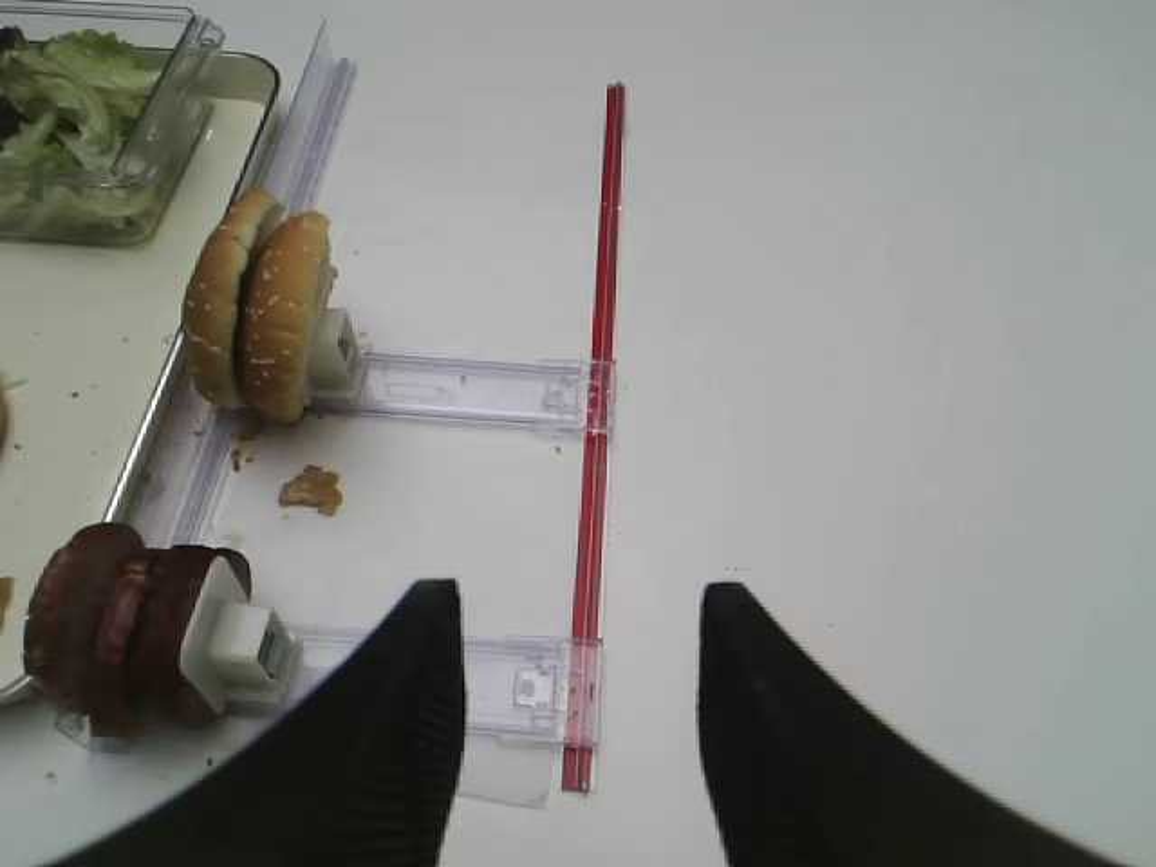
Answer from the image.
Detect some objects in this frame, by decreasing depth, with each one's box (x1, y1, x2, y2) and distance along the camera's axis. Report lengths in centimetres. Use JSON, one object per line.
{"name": "clear plastic container", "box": [0, 0, 224, 246], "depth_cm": 45.4}
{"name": "green lettuce", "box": [0, 29, 161, 231], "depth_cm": 44.7}
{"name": "metal tray", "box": [0, 54, 280, 704], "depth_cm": 41.2}
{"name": "brown food crumb", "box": [237, 414, 264, 443], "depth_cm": 39.0}
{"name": "brown food crumb", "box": [278, 464, 343, 517], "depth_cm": 37.5}
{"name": "red strip", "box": [562, 83, 625, 793], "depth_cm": 35.9}
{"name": "clear plastic rail", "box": [56, 627, 601, 753], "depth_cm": 33.1}
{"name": "sesame burger bun", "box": [238, 211, 336, 423], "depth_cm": 32.7}
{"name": "sesame burger bun", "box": [182, 190, 284, 408], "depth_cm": 32.4}
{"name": "brown burger patty", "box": [132, 545, 251, 728], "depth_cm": 29.3}
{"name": "brown burger patty", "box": [90, 551, 155, 737], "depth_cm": 28.0}
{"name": "brown burger patty", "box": [23, 524, 144, 712], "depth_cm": 27.0}

